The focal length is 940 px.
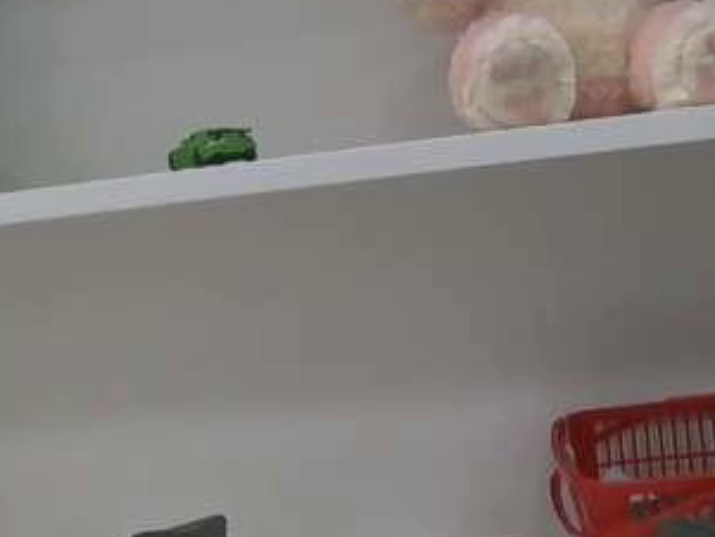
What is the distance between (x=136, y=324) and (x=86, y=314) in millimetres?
45

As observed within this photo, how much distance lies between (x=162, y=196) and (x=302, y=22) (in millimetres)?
273

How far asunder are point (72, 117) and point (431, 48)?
30.3cm

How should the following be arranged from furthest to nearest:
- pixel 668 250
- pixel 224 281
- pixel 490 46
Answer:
pixel 224 281 > pixel 668 250 > pixel 490 46

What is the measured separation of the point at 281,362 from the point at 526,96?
1.177 ft

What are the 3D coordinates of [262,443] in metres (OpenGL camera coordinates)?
(-0.082, -0.152, -0.810)

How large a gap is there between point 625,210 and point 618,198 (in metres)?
0.011

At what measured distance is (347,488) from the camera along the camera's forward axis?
80.5cm

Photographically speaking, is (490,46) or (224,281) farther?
(224,281)

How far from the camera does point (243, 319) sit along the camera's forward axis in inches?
31.42

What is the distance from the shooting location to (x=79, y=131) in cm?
79.5

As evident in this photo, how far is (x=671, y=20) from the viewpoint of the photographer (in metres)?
0.538

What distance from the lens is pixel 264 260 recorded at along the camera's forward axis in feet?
2.589

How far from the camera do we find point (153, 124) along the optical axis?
0.786 meters

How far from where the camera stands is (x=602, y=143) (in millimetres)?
510

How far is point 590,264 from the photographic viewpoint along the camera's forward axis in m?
0.755

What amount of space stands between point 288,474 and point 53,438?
0.214 m

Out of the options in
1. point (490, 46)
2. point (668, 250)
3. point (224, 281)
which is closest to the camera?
point (490, 46)

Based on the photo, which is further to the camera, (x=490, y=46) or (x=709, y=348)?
(x=709, y=348)

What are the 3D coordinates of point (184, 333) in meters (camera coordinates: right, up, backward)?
(-0.148, -0.057, -0.807)

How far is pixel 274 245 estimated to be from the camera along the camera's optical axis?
78.6 centimetres

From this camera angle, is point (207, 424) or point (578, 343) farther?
point (207, 424)

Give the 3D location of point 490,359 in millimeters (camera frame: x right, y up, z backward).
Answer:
(112, -77, -775)
